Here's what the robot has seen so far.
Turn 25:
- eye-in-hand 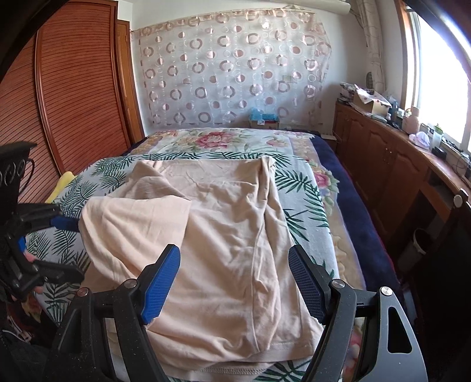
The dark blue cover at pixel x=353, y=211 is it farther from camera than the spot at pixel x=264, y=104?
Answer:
Nope
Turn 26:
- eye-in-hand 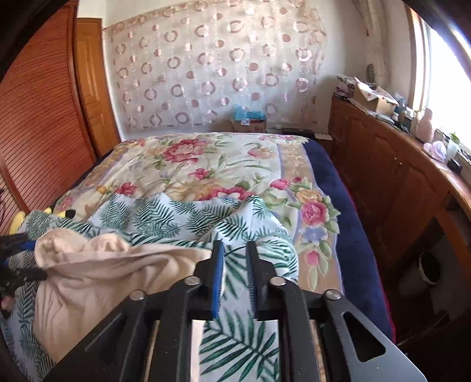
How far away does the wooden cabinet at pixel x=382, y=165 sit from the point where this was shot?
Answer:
Roughly 33.5 in.
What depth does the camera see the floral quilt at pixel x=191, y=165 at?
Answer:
Close to 33.7 in.
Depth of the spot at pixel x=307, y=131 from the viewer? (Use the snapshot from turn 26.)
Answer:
62.8 in from the camera.
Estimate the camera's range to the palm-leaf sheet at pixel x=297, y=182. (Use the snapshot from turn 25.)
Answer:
It's 12.5 in away.
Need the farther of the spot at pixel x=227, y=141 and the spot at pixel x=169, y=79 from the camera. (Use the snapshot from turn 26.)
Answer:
That would be the spot at pixel x=169, y=79.
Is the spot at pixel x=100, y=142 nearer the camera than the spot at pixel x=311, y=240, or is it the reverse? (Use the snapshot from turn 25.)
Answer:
The spot at pixel x=311, y=240 is closer.
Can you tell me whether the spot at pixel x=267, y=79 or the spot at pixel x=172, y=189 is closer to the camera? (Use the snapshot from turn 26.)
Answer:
The spot at pixel x=172, y=189 is closer to the camera.
